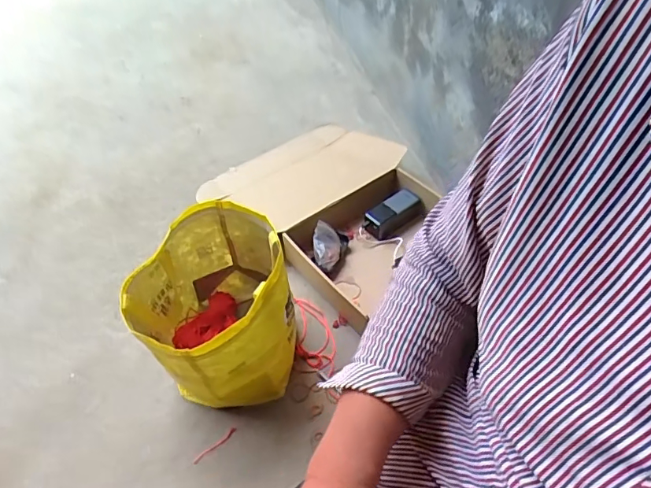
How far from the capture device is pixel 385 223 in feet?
3.306

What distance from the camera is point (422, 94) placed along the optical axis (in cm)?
107.9

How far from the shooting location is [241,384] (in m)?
0.744

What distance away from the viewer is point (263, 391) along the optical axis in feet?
2.626

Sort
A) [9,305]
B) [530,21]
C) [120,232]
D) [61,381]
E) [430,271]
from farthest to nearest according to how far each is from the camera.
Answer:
[120,232], [9,305], [61,381], [530,21], [430,271]

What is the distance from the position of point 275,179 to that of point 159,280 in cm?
45.2

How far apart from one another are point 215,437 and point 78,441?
22.5cm

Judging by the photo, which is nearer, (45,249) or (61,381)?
(61,381)

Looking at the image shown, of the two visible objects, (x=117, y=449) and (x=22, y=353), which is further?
(x=22, y=353)

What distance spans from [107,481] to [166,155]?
2.531ft

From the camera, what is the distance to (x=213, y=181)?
1.103 meters

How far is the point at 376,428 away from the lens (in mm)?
336

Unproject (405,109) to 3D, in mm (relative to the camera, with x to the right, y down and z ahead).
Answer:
(197, -330, 1170)

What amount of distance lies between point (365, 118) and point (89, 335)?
82.5 cm

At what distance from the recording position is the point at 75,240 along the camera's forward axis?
1050 millimetres

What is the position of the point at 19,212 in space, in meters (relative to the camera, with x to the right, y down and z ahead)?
(-0.691, -0.070, 1.080)

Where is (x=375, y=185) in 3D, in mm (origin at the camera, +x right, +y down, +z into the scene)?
(106, -125, 1022)

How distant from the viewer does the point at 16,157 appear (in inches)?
49.16

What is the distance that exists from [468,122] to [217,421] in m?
0.706

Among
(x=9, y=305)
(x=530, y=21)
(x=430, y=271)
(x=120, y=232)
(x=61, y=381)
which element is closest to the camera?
(x=430, y=271)

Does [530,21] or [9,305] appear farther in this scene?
[9,305]

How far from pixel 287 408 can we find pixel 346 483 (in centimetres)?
50.8

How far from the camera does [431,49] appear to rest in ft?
3.215
